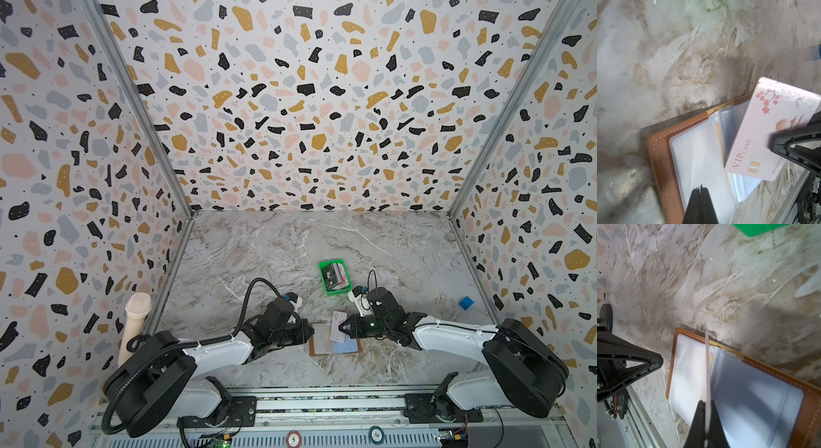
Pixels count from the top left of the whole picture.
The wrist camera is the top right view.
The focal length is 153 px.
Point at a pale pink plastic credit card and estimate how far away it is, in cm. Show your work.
Pixel: (756, 133)
Opposite edges: (754, 177), (791, 85)
Apparent size = √((791 - 754)² + (177 - 85)²) = 99 px
True size ≈ 9.0 cm
Depth = focal length × true size / apparent size = 153 × 9.0 / 99 = 13.9 cm
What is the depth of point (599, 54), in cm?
8.8
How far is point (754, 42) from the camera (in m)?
0.200
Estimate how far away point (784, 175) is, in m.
0.266
